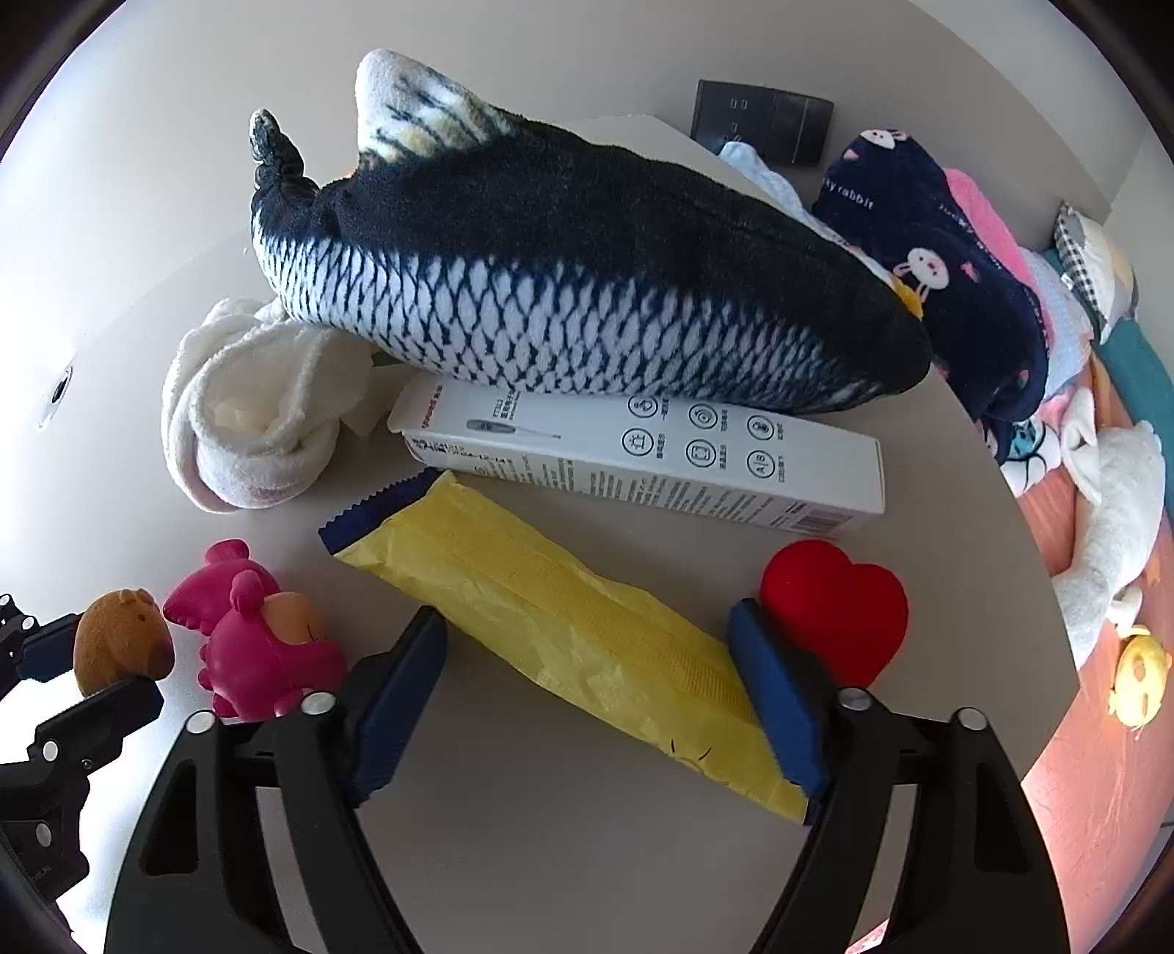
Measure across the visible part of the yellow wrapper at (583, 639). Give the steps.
True size ≈ 3.1 cm
Endpoints: (551, 693), (618, 582)
Size in the image = √((618 − 551)² + (693 − 582)²) = 130 px
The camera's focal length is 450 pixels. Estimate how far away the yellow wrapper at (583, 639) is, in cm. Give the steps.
Depth = focal length × true size / size in the image = 450 × 3.1 / 130 = 10.7 cm
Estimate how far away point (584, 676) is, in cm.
9.7
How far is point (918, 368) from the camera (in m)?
0.10
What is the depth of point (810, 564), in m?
0.10
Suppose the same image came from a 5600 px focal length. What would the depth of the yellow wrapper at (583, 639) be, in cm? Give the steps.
Depth = focal length × true size / size in the image = 5600 × 3.1 / 130 = 133.5 cm
